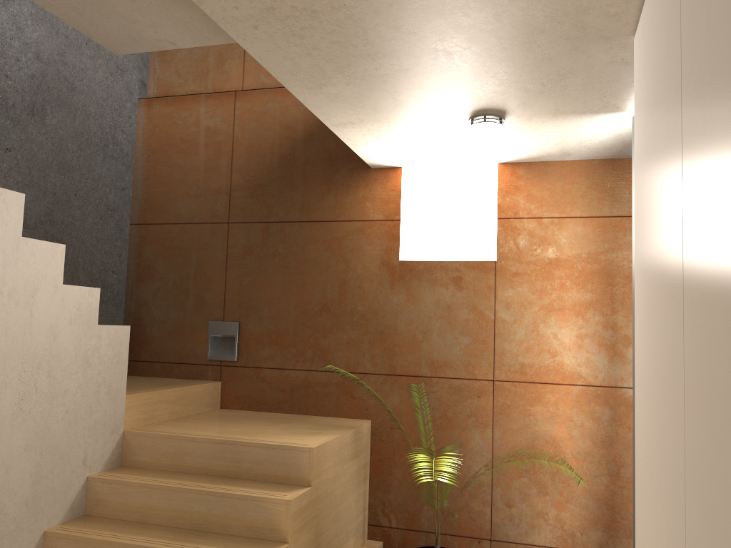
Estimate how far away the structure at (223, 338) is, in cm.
429.7
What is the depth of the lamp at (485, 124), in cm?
309.3
